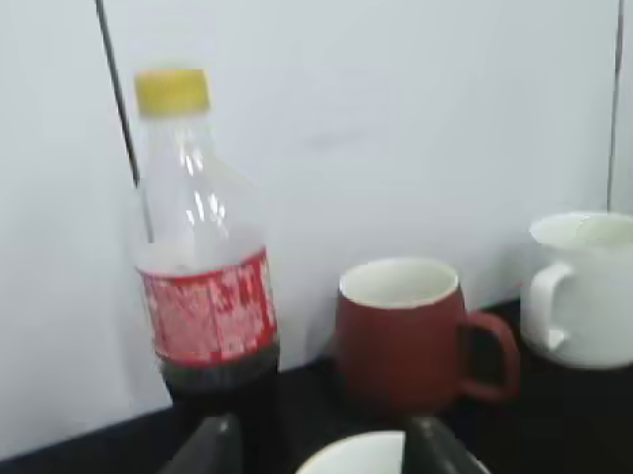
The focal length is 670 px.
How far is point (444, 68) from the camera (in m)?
0.478
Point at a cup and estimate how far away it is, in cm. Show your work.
Location: (404, 322)
Edge pixels: (337, 344), (504, 323)
Size in the image = sqrt((504 - 337)**2 + (344 - 323)**2) = 168 px
Real size ~ 10.1 cm
Depth = focal length * real size / size in the image = 670 * 10.1 / 168 = 40.3 cm
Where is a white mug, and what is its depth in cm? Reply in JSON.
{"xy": [588, 304], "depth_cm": 44.3}
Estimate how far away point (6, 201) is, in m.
0.378
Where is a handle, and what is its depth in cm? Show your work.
Location: (545, 334)
Edge pixels: (545, 346), (551, 265)
Size in the image = sqrt((551 - 545)**2 + (346 - 265)**2) = 81 px
Real size ~ 5.3 cm
Depth = focal length * real size / size in the image = 670 * 5.3 / 81 = 43.8 cm
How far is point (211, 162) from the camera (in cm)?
29.7
